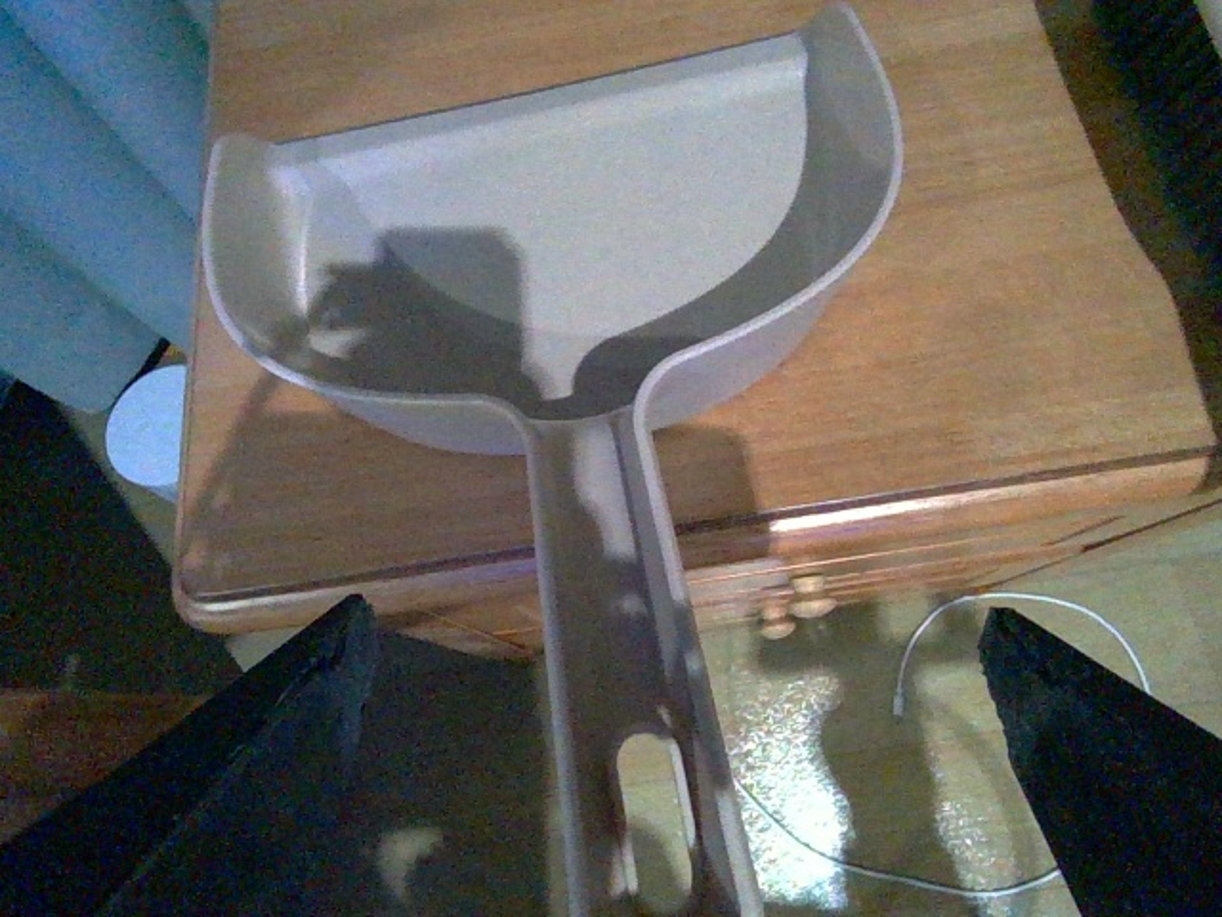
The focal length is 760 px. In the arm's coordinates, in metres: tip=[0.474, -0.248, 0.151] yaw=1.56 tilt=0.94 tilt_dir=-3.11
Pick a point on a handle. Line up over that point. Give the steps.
Handle: at (611, 629)
Where the gripper would land: (663, 688)
Error right in the image ≈ -0.010 m
Error up in the image ≈ 0.013 m
Image right, in the arm's axes = (cos(yaw), sin(yaw)) = (cos(1.56), sin(1.56)) = (0.011, 1.000)
Image up, in the arm's axes = (-sin(yaw), cos(yaw)) = (-1.000, 0.011)
Move = error right * image right + error up * image up = -0.010 * (0.011, 1.000) + 0.013 * (-1.000, 0.011) = (-0.013, -0.010) m
New position = tip + move = (0.474, -0.248) + (-0.013, -0.010) = (0.461, -0.258) m
Length of the move = sqrt((-0.013)^2 + (-0.010)^2) = 0.016 m
Lined up already (within 0.02 m)? 0.016 < 0.02, so yes
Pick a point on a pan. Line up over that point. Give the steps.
Pan: at (573, 211)
Where the gripper would land: (663, 688)
Error right in the image ≈ -0.029 m
Error up in the image ≈ 0.180 m
Image right, in the arm's axes = (cos(yaw), sin(yaw)) = (cos(1.56), sin(1.56)) = (0.011, 1.000)
Image up, in the arm's axes = (-sin(yaw), cos(yaw)) = (-1.000, 0.011)
Move = error right * image right + error up * image up = -0.029 * (0.011, 1.000) + 0.180 * (-1.000, 0.011) = (-0.180, -0.027) m
New position = tip + move = (0.474, -0.248) + (-0.180, -0.027) = (0.294, -0.275) m
Length of the move = sqrt((-0.180)^2 + (-0.027)^2) = 0.182 m
Lined up already (within 0.02 m)? 0.182 >= 0.02, so no
